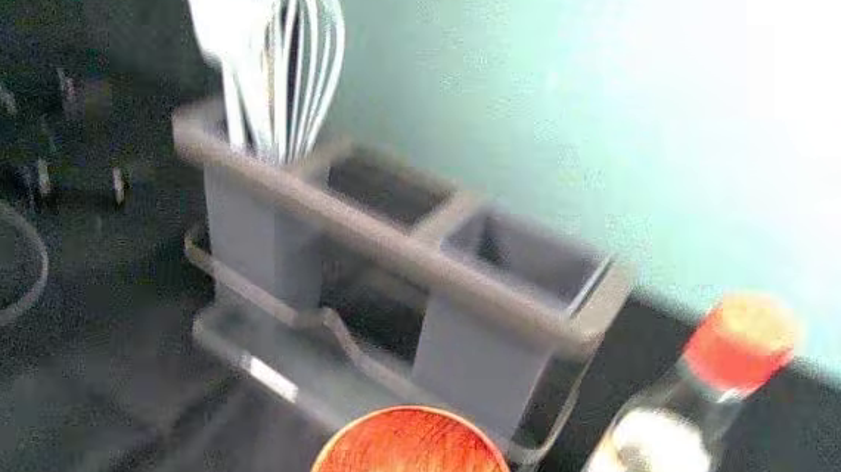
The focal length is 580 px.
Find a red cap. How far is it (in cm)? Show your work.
Position in the image: (747, 337)
Edges: (704, 380), (779, 305)
Span in the image = √((779 - 704)² + (380 - 305)²) = 106 px
Real span ≈ 4.0 cm
Depth = focal length × real span / span in the image = 580 × 4.0 / 106 = 21.9 cm
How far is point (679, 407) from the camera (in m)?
0.246
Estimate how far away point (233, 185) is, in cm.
30.8
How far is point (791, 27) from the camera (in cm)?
58.5
